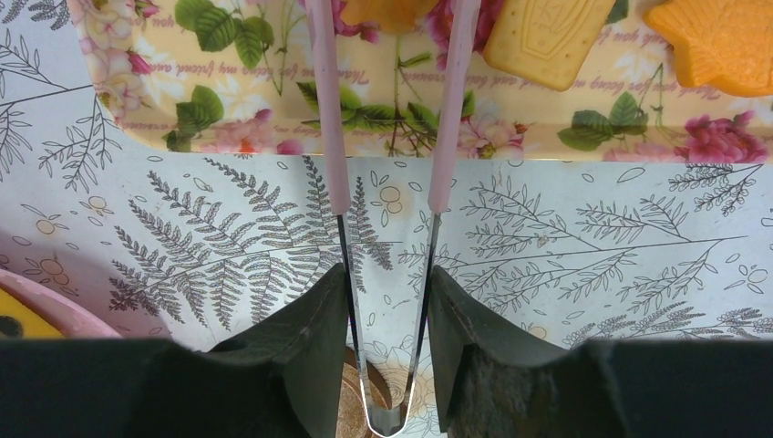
**Question:** Going by the picture, should the orange sweet seen at (717, 31) be shifted right or left to make it more off-centre?
**Answer:** right

**Question:** Which way should the gripper move sideways to bump into the orange sweet seen at (717, 31), left or right, from the camera's view?
**Answer:** right

**Question:** To set a sponge in the opposite half of the image from the part of the floral tray seen at (200, 63), should the robot put it in the left or right half?
**Answer:** right

